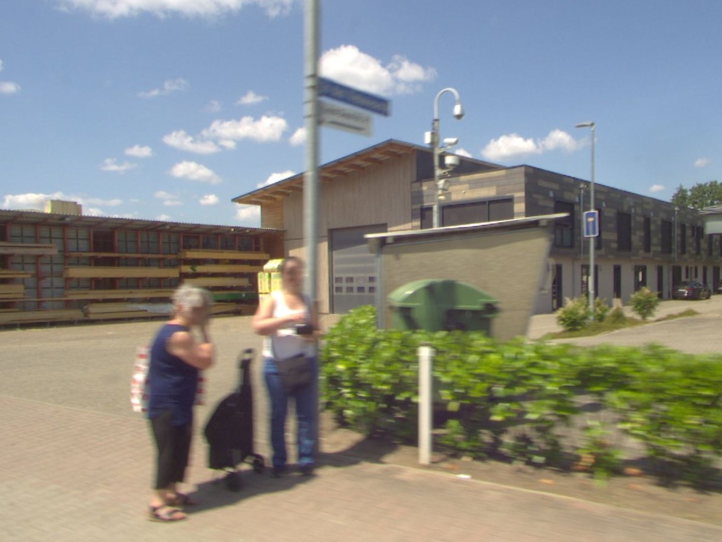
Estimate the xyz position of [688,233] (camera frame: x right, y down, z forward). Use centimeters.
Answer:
(2782, -309, 4822)

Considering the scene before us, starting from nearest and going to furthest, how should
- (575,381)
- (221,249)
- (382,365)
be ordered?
(575,381)
(382,365)
(221,249)

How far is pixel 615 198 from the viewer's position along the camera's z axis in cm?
3727

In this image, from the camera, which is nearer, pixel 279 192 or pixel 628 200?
pixel 628 200

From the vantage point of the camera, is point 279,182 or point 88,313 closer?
point 88,313

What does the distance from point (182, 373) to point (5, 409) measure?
4625 mm

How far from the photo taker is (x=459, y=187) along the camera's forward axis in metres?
32.1

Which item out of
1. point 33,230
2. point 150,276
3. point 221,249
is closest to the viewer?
point 33,230

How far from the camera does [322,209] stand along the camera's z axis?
495 cm

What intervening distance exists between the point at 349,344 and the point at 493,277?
2475mm

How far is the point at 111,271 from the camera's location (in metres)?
35.9

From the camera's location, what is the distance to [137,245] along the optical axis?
3850 cm

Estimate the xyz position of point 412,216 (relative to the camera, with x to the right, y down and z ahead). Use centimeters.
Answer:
(304, -308, 3460)

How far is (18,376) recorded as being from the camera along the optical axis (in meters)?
9.70

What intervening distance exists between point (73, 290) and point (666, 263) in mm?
42300

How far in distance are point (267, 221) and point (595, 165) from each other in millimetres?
30134

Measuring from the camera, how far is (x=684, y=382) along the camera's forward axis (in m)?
3.67

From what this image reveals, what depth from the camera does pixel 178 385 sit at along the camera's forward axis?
3756 mm

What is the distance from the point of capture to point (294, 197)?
42472 mm

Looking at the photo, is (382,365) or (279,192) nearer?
(382,365)

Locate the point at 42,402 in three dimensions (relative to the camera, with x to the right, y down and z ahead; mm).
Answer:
(-3893, 1555, 7538)

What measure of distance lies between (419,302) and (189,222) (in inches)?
1356

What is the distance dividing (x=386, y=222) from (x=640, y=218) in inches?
736
